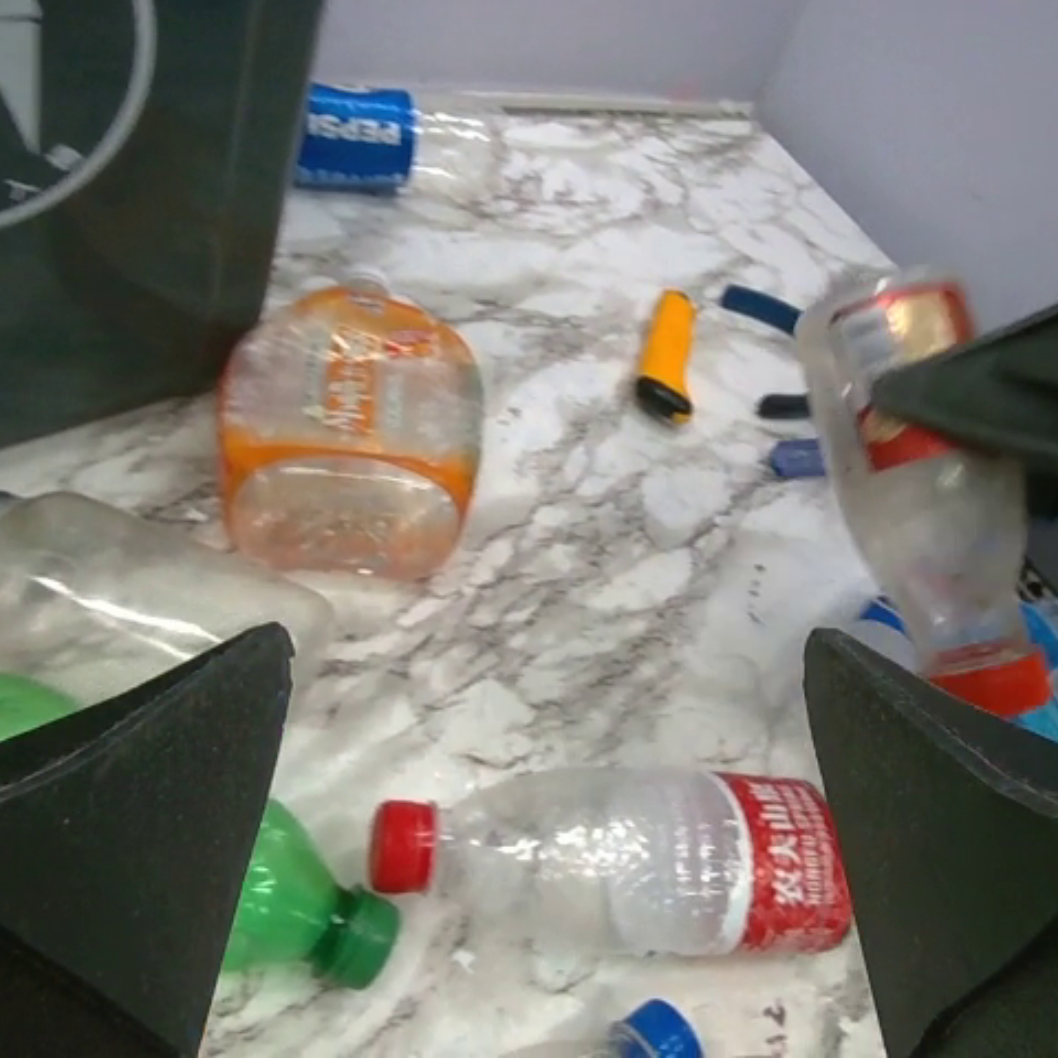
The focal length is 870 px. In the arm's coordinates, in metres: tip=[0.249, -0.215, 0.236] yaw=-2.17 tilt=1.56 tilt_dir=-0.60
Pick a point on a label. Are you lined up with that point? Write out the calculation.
Label: pixel (801, 902)
Going straight down, the gripper lands at: (361, 936)
Offset right in the picture ≈ 0.161 m
Offset up in the picture ≈ 0.021 m
Picture right, in the arm's axes = (cos(yaw), sin(yaw)) = (cos(-2.17), sin(-2.17)) = (-0.564, -0.826)
Picture up, in the arm's axes = (-sin(yaw), cos(yaw)) = (0.826, -0.564)
Move = offset right × picture right + offset up × picture up = 0.161 × (-0.564, -0.826) + 0.021 × (0.826, -0.564) = (-0.073, -0.145) m
Target = tip + move = (0.249, -0.215) + (-0.073, -0.145) = (0.176, -0.360) m
Distance to move = √((-0.073)² + (-0.145)²) = 0.162 m
Lined up (within 0.02 m)? 0.162 ≥ 0.02, so no
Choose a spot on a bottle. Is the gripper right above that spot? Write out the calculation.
Bottle: pixel (662, 860)
Going straight down, the gripper lands at: (361, 936)
Offset right in the picture ≈ 0.105 m
Offset up in the picture ≈ 0.033 m
Picture right, in the arm's axes = (cos(yaw), sin(yaw)) = (cos(-2.17), sin(-2.17)) = (-0.564, -0.826)
Picture up, in the arm's axes = (-sin(yaw), cos(yaw)) = (0.826, -0.564)
Move = offset right × picture right + offset up × picture up = 0.105 × (-0.564, -0.826) + 0.033 × (0.826, -0.564) = (-0.032, -0.105) m
Target = tip + move = (0.249, -0.215) + (-0.032, -0.105) = (0.217, -0.320) m
Distance to move = √((-0.032)² + (-0.105)²) = 0.110 m
Lined up (within 0.02 m)? 0.110 ≥ 0.02, so no
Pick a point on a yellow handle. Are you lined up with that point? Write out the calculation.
Yellow handle: pixel (662, 395)
Going straight down, the gripper lands at: (361, 936)
Offset right in the picture ≈ 0.128 m
Offset up in the picture ≈ 0.316 m
Picture right, in the arm's axes = (cos(yaw), sin(yaw)) = (cos(-2.17), sin(-2.17)) = (-0.564, -0.826)
Picture up, in the arm's axes = (-sin(yaw), cos(yaw)) = (0.826, -0.564)
Move = offset right × picture right + offset up × picture up = 0.128 × (-0.564, -0.826) + 0.316 × (0.826, -0.564) = (0.189, -0.284) m
Target = tip + move = (0.249, -0.215) + (0.189, -0.284) = (0.438, -0.499) m
Distance to move = √(0.189² + (-0.284)²) = 0.341 m
Lined up (within 0.02 m)? 0.341 ≥ 0.02, so no
